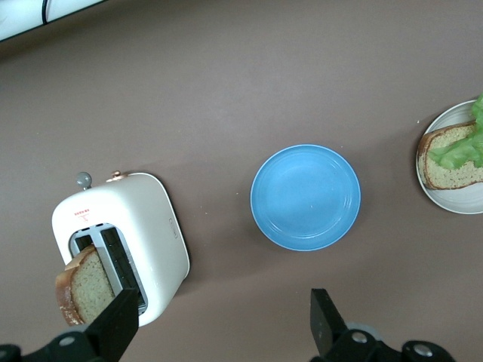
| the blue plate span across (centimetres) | 20 |
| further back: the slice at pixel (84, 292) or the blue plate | blue plate |
